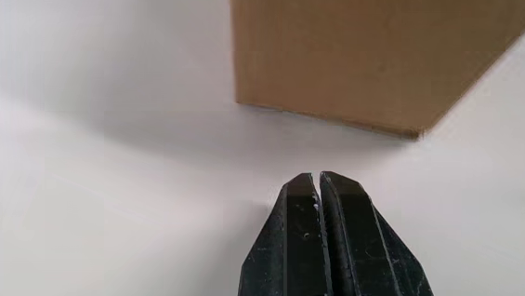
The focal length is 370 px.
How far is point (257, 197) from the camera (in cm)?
11.0
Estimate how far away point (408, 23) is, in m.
0.078
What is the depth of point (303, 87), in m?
0.110
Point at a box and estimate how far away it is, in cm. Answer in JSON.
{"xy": [368, 30], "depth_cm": 8.1}
